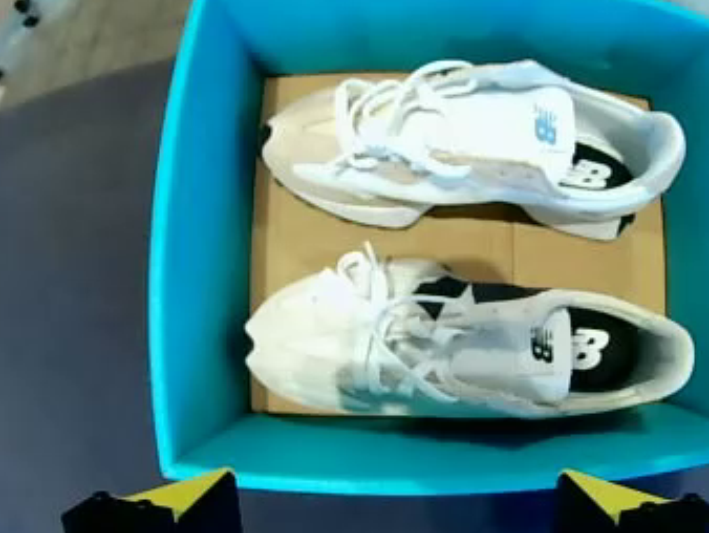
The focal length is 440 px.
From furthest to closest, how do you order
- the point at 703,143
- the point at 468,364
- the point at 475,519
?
the point at 475,519, the point at 703,143, the point at 468,364

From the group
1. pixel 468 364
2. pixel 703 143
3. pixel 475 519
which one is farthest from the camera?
pixel 475 519

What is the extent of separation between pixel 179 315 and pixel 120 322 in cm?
17.7

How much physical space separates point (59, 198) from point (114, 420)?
0.751ft

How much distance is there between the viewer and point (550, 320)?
224mm

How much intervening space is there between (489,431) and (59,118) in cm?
51.6

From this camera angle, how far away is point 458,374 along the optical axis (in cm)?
23.3

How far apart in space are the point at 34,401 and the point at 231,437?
0.284m

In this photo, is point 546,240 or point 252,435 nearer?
point 252,435

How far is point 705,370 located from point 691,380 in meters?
0.022

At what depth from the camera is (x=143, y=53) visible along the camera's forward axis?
1.268 meters

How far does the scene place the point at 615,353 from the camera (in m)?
0.267

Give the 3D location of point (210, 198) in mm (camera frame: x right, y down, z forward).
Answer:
(-92, -45, 270)

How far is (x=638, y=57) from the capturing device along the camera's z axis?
0.269 metres

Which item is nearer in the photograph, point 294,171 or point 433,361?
point 433,361

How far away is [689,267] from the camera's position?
0.281 metres

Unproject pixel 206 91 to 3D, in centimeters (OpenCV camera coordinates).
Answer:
(-9.4, -11.1, 25.2)

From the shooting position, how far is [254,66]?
0.335 metres

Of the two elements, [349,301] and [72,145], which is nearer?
[349,301]

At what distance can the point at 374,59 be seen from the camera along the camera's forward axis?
334mm

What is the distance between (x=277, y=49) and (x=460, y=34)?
0.140m

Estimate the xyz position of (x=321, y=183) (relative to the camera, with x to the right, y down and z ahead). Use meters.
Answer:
(-0.022, -0.055, 0.291)

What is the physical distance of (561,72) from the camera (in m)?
0.320
